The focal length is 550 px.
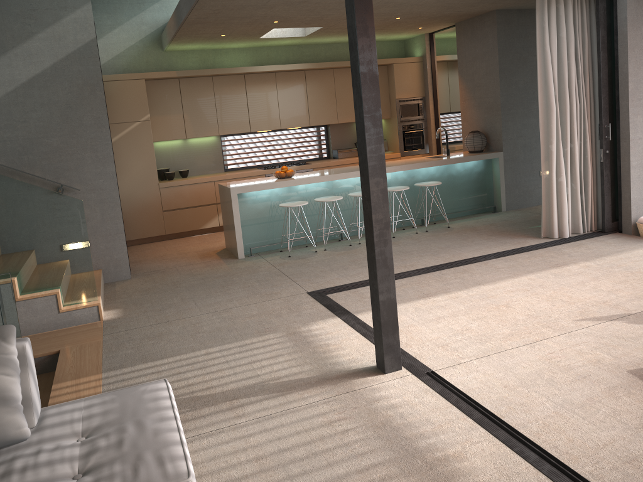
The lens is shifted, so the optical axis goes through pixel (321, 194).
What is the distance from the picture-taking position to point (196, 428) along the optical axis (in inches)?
121

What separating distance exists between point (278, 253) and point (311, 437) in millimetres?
4202

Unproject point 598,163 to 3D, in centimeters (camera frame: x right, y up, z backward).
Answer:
(327, 37, -655)

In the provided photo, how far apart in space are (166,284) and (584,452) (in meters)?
4.58

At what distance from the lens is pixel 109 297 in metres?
5.80

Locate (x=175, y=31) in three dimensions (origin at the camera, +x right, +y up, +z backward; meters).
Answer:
(-1.93, 2.16, -7.32)

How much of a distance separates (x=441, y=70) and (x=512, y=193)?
10.2 feet

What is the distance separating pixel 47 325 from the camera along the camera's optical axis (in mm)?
4923

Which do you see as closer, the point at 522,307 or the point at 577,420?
the point at 577,420

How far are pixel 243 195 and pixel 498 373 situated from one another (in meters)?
4.35

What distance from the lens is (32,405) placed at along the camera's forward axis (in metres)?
2.51

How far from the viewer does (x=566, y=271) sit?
5281 millimetres

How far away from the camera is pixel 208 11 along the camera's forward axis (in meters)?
6.25

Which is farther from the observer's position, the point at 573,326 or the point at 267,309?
the point at 267,309

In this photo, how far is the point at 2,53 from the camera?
583 cm

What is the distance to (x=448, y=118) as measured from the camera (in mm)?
11129

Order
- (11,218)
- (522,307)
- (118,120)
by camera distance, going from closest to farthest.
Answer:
(522,307) → (11,218) → (118,120)

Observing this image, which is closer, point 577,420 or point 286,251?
point 577,420

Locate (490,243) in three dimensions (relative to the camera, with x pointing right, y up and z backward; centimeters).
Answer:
(199, -57, -654)

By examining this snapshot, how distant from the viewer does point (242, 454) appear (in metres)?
2.79

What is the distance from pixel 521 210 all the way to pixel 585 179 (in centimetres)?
180

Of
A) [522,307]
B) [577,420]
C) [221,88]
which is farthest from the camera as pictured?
[221,88]

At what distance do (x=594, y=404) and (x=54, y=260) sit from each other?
438cm
